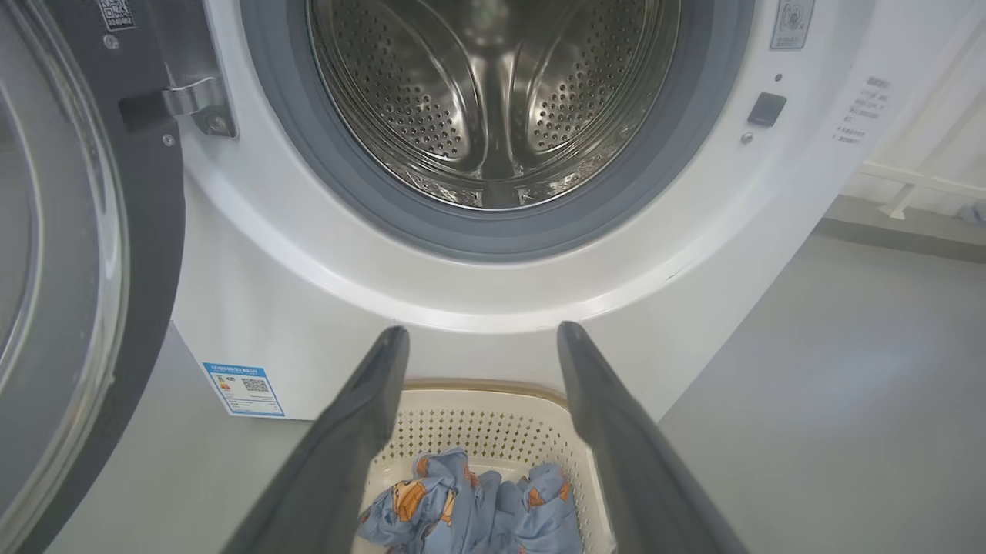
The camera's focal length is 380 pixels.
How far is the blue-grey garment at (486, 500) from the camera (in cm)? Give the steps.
Actual size ≈ 19.2 cm
Edges: (374, 500), (573, 500)
Size in the image = 573 - 374 = 199 px
Depth = focal length * actual size / size in the image = 380 * 19.2 / 199 = 36.7 cm
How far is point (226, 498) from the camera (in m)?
0.412
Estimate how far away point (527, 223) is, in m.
0.337
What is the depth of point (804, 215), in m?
0.301
